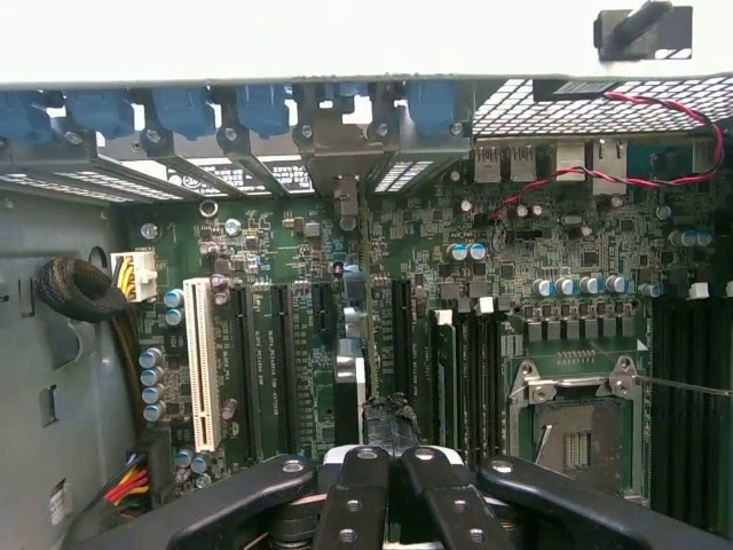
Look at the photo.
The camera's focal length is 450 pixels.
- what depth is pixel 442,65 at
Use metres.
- 0.082 metres.
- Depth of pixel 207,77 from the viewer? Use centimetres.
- 8.1 centimetres.
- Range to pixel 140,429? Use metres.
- 0.231 metres.
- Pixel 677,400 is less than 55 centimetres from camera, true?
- Yep.
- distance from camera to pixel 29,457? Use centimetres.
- 15.9 centimetres.
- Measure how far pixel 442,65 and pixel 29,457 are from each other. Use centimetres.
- 18.6 centimetres.
